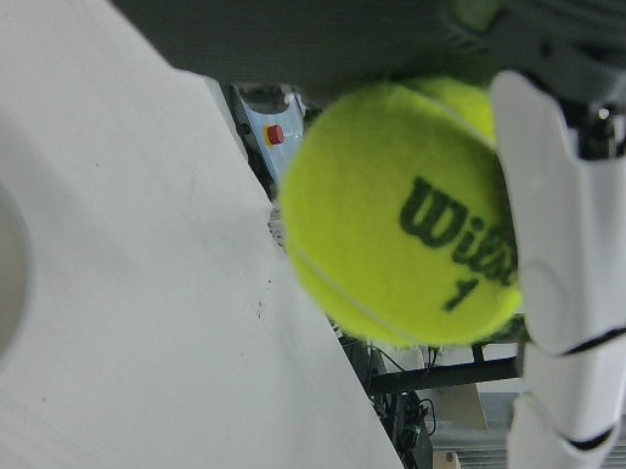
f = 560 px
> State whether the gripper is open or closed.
Closed around an object.
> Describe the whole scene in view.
A white and black robotic gripper is holding a bright yellow-green tennis ball with dark lettering above a white surface. Past the edge of the surface are cables, dark equipment and some brown, box-like items. A light blue panel with a red button is also partly visible.
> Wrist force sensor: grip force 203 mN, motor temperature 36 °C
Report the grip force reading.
The grip force is 203 mN.
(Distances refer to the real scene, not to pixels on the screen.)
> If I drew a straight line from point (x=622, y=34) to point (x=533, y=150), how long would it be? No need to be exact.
2 centimetres
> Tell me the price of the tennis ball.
Can't tell from the photo.
